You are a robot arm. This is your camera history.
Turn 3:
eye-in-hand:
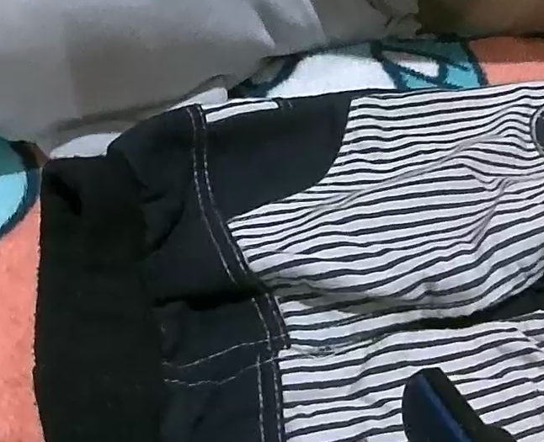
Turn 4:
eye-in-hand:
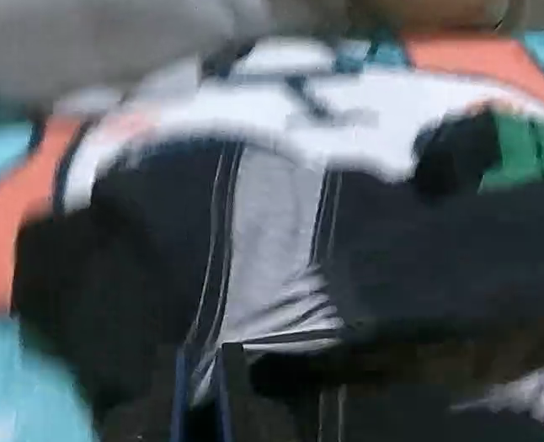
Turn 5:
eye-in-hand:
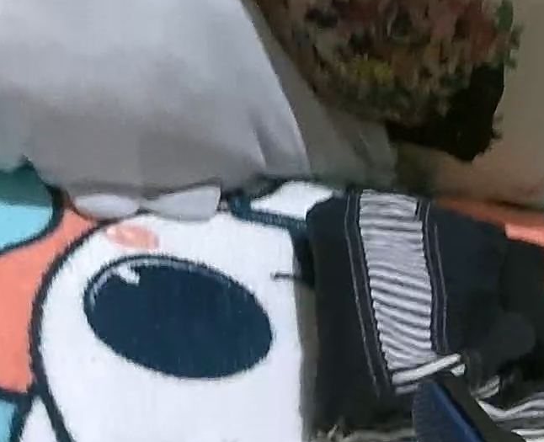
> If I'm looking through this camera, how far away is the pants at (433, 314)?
About 9.4 in.
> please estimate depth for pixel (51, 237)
About 11.7 in.
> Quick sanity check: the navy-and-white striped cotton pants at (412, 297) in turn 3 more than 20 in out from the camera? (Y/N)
N.
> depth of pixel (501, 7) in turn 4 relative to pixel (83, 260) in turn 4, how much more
About 10.4 in.
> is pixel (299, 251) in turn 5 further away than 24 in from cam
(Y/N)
N.
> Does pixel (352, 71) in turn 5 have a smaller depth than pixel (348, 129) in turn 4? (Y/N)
N.
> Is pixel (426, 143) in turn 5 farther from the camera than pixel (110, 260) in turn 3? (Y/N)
Y.
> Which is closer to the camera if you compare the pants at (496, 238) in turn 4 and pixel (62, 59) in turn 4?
The pants at (496, 238) in turn 4.
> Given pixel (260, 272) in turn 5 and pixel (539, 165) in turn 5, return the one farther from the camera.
Pixel (539, 165) in turn 5.
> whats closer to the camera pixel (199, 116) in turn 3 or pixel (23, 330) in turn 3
Pixel (23, 330) in turn 3.
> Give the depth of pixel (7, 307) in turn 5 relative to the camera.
About 9.5 in.
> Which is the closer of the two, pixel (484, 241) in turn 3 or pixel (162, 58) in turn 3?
Pixel (484, 241) in turn 3.
